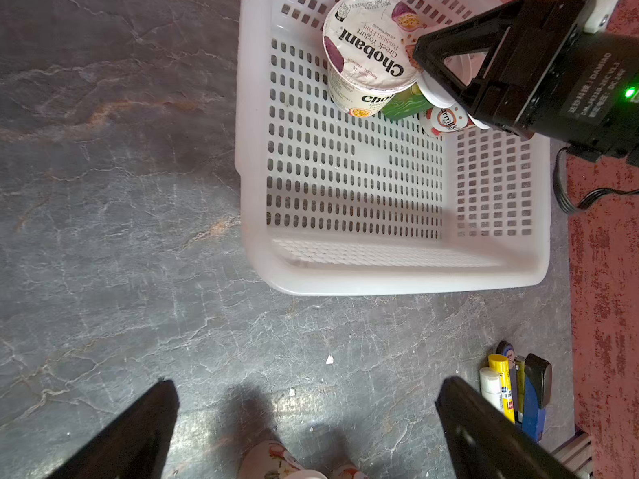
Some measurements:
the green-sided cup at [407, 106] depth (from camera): 29.6 centimetres
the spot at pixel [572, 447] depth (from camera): 57.7 centimetres
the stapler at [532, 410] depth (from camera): 41.9 centimetres
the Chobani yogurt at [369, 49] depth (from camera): 24.4 centimetres
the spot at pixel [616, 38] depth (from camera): 15.9 centimetres
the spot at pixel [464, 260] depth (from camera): 31.4 centimetres
